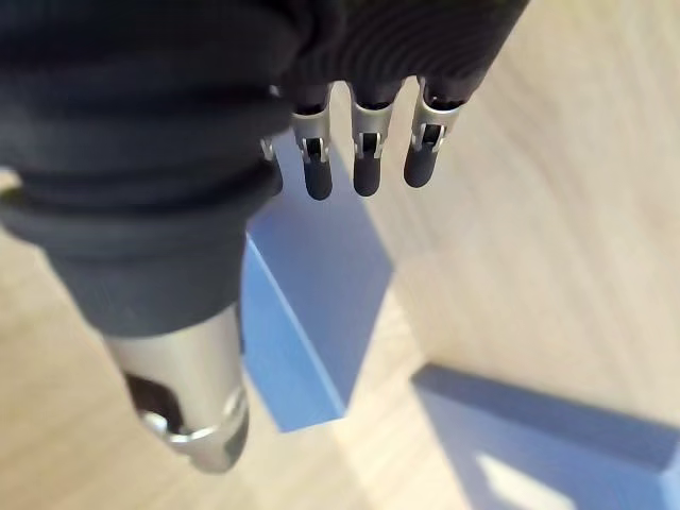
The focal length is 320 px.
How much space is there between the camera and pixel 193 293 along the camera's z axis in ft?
0.182

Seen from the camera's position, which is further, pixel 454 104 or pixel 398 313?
pixel 398 313

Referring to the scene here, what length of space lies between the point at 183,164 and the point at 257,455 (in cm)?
31.9

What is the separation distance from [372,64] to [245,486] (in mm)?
344

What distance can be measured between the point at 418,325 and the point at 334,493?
7.66 inches

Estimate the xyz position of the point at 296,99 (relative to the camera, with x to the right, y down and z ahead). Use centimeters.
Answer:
(-0.9, -4.8, 9.3)

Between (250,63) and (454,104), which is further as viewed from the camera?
(454,104)

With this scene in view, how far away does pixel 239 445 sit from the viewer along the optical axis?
0.082 m

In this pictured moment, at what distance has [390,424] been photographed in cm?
36.9

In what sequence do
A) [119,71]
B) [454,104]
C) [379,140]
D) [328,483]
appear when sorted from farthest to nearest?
[328,483] → [379,140] → [454,104] → [119,71]

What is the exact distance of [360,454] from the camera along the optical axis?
13.84 inches

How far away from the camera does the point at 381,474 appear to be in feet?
1.187

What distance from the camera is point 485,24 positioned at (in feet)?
0.178

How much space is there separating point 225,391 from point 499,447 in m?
0.284

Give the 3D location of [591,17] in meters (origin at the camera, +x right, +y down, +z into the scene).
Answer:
(0.109, -0.103, 0.130)

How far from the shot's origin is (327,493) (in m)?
0.333

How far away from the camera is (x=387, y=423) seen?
14.44 inches
